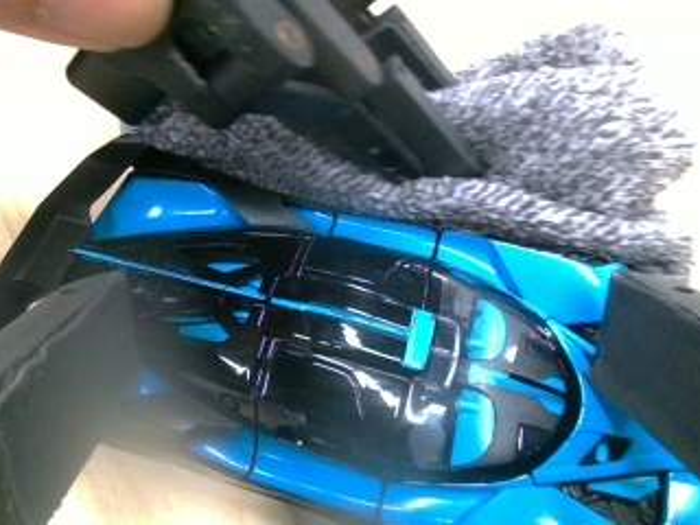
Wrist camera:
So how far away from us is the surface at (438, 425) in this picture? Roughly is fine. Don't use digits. eighty-seven millimetres
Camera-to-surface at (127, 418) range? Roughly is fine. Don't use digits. eighty-seven millimetres
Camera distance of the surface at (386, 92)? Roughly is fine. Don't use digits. ninety-six millimetres
